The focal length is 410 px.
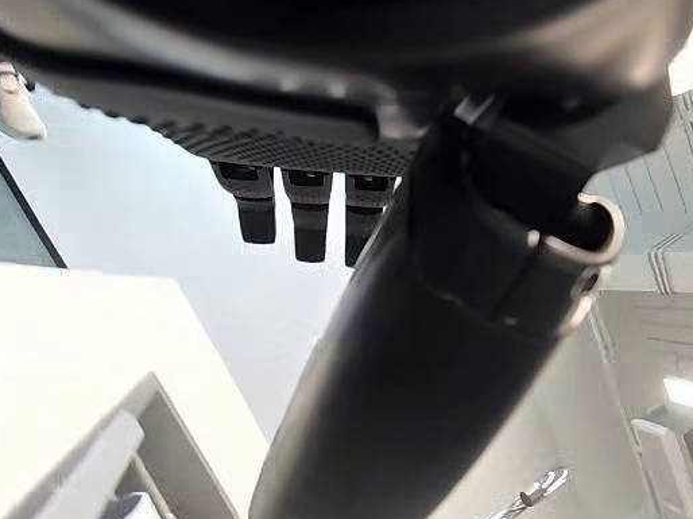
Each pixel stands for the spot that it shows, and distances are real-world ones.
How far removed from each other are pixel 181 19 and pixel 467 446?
71 millimetres

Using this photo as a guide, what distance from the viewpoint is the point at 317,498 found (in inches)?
3.10

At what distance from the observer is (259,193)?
5.41 inches

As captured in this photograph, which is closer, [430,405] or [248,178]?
[430,405]

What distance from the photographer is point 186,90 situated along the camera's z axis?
55mm

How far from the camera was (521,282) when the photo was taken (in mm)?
54

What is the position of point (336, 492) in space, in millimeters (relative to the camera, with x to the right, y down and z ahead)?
(-2, 44, 77)

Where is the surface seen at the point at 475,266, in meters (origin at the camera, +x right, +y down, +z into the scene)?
(0.017, 0.001, 0.054)

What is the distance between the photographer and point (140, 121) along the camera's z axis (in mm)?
66

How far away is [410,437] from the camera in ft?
0.218

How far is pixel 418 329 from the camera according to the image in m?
0.059

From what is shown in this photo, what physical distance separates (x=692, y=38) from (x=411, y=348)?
0.052 metres

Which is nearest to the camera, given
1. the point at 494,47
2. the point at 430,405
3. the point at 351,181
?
the point at 494,47

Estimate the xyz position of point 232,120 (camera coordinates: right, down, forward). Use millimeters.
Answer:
(-16, -19, 59)

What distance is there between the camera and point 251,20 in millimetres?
46

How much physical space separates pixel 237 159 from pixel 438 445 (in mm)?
69

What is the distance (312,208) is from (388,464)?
97 mm

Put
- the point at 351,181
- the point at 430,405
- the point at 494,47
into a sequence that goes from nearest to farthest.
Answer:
the point at 494,47, the point at 430,405, the point at 351,181

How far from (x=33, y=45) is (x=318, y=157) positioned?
0.045 meters

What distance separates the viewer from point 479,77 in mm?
47

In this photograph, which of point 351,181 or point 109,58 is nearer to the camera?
point 109,58
